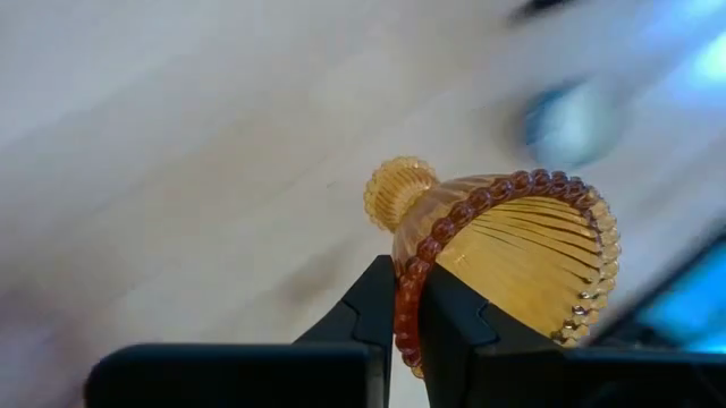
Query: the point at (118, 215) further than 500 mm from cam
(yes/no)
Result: No.
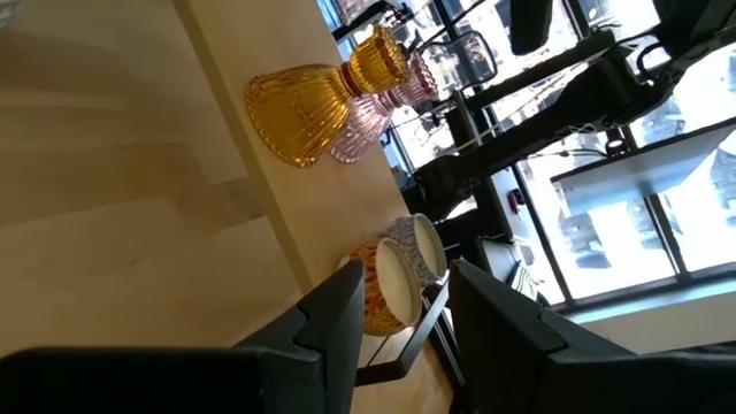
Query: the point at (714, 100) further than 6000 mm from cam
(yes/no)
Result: No.
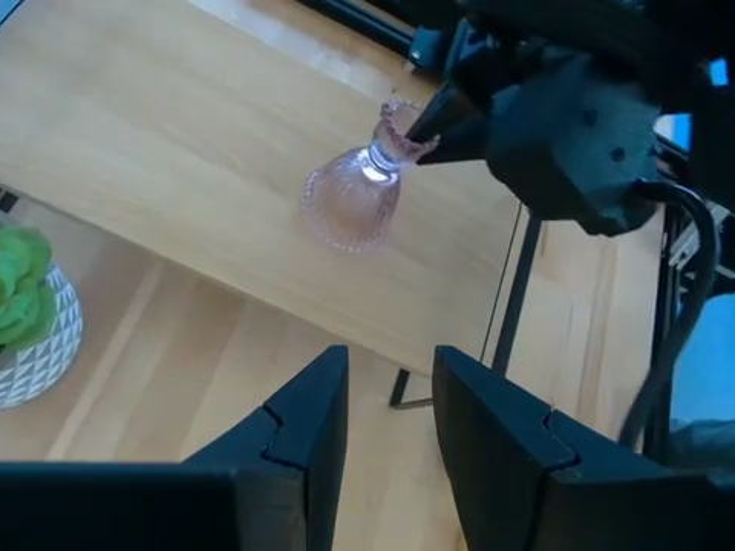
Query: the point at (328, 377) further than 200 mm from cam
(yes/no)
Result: No.
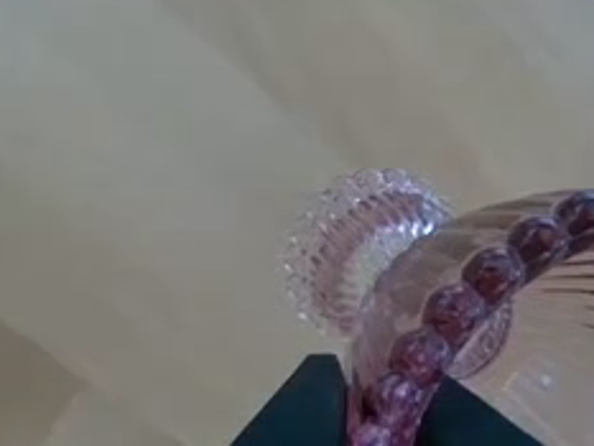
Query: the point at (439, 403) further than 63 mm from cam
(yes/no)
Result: Yes.
